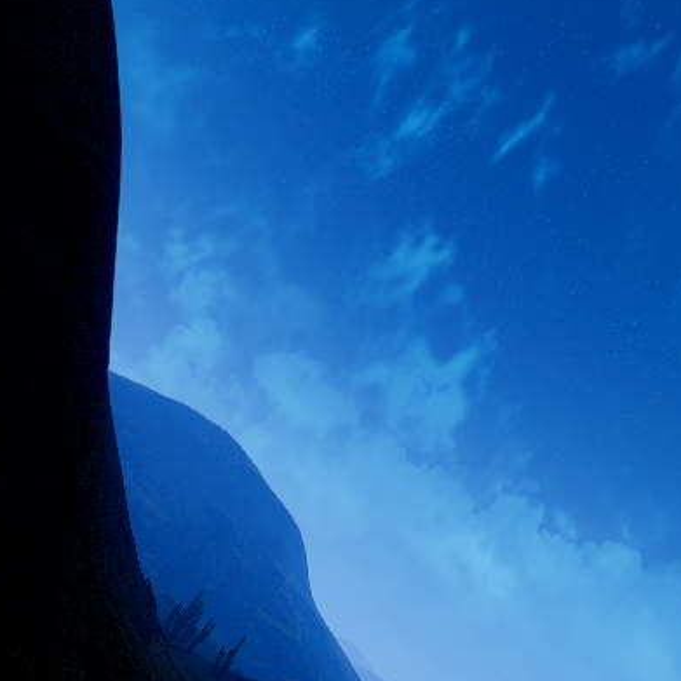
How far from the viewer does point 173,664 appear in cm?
2338

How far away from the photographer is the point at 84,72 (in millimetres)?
11026

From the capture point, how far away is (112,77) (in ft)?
39.0

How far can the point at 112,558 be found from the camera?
17108mm

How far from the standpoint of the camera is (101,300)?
932cm

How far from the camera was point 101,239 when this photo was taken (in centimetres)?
975

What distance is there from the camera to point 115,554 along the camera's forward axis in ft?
60.0

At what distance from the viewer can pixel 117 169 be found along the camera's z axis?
11.2 m

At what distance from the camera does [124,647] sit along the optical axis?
28.9ft
